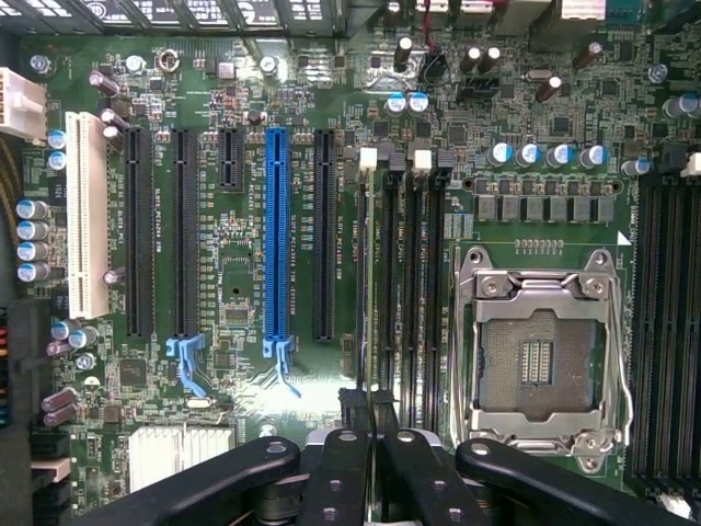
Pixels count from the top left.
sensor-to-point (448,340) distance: 19 centimeters.
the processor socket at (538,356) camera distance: 19 centimeters.
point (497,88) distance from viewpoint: 18 centimeters.
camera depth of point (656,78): 19 centimeters.
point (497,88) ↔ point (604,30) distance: 6 centimeters.
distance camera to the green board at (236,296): 19 centimeters.
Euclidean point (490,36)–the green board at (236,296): 16 centimeters.
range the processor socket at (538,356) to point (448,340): 4 centimeters.
